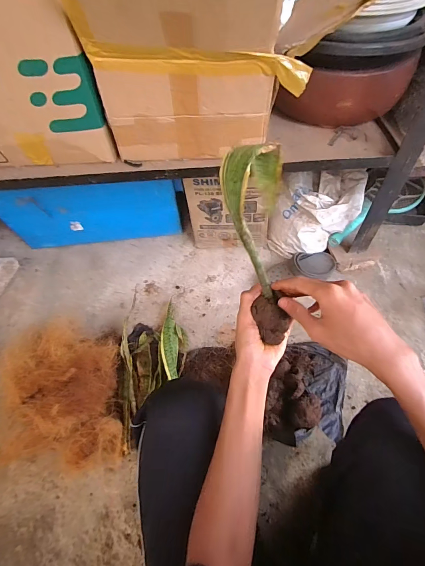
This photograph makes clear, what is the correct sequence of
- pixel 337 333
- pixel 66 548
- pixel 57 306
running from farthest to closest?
pixel 57 306 > pixel 66 548 > pixel 337 333

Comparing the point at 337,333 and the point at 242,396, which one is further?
the point at 242,396

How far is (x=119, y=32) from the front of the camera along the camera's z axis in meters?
0.475

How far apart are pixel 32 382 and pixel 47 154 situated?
1.790 feet

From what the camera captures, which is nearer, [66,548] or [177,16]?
[177,16]

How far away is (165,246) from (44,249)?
1.421ft

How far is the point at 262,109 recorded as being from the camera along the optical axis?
59.3cm

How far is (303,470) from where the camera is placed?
71.1 cm

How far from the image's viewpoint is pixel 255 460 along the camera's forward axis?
38.2cm

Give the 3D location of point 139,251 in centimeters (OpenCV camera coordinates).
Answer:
(-25.3, -10.8, 109.8)

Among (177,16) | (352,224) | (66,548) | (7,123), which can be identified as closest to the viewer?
(177,16)

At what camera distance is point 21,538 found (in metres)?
0.730

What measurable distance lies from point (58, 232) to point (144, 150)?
57.2cm

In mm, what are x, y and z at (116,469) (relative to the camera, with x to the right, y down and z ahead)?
(-223, 435, 735)

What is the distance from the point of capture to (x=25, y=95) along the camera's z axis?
1.875ft

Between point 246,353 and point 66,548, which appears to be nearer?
point 246,353

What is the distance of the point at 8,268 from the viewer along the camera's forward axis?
3.407ft

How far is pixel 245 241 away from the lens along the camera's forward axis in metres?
0.380

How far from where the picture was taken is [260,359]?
0.409m

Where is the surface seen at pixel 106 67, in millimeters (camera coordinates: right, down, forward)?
(-179, -365, 531)

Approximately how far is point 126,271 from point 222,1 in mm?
809

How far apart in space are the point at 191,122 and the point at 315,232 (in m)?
0.467

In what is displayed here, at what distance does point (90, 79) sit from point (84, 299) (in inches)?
27.51
